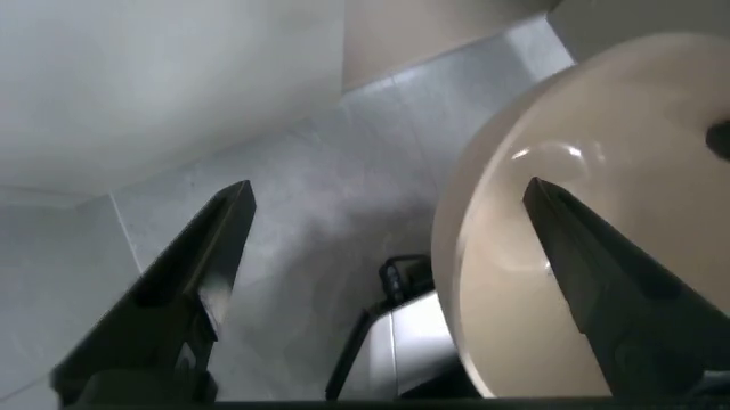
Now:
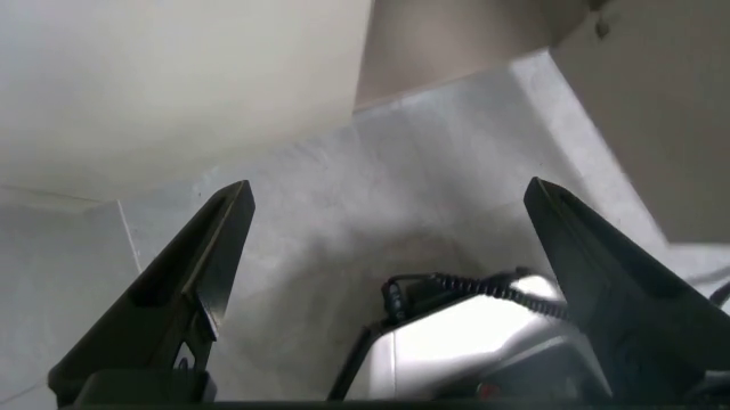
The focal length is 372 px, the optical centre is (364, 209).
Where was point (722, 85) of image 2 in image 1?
out of view
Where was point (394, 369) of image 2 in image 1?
[393, 349]
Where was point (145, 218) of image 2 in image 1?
[139, 211]
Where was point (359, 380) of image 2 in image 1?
[359, 363]
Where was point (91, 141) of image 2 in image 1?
[67, 136]
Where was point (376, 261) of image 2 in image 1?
[376, 243]
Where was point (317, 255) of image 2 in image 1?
[315, 241]
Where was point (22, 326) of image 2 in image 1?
[17, 326]
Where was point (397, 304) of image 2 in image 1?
[395, 286]
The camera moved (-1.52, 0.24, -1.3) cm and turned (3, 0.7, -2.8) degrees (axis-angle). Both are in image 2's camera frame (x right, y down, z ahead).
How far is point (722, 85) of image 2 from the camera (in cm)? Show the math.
Match in image 1: out of view, so can't triangulate
Depth by eye ≈ 44.4 cm
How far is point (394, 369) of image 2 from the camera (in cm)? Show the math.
Match in image 1: (393, 349)
Lens distortion: small
With the camera's turn undone = (393, 349) rotated by (-3, -0.7, 2.8) degrees = (382, 373)
Parallax in x = 382 - 394 = -12 px
Pixels from centre = 382 - 364 = 18 px
Depth = (focal length · move right - pixels from centre · move ahead) / parallax = (372 · (-1.52) - 18 · (-1.3)) / (-12) = (-565.44 - (-23.4)) / (-12) = -542.04 / (-12) = 45.2 cm
